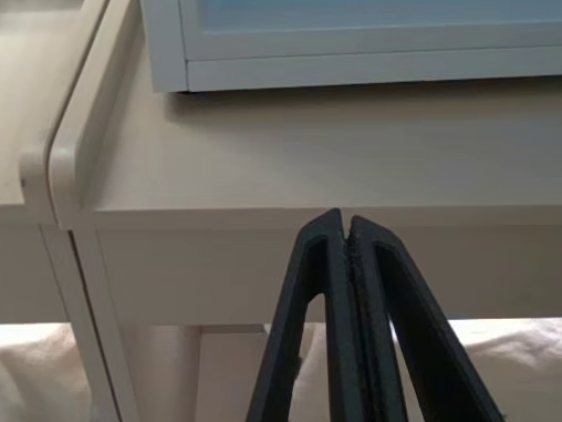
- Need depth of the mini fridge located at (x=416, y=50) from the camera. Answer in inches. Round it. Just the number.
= 18
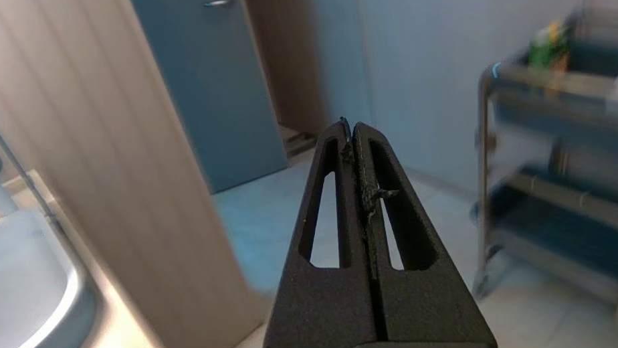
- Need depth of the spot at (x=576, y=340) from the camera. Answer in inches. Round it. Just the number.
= 51
